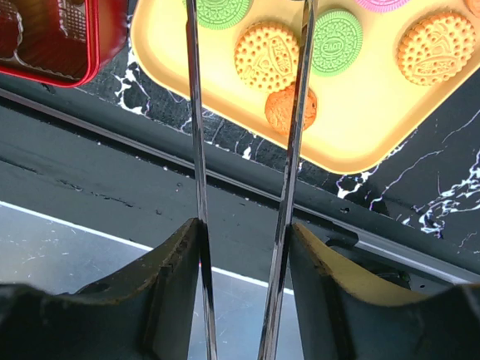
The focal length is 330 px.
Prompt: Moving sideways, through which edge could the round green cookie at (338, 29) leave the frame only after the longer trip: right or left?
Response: Left.

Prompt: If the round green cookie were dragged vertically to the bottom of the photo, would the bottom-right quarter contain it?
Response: Yes.

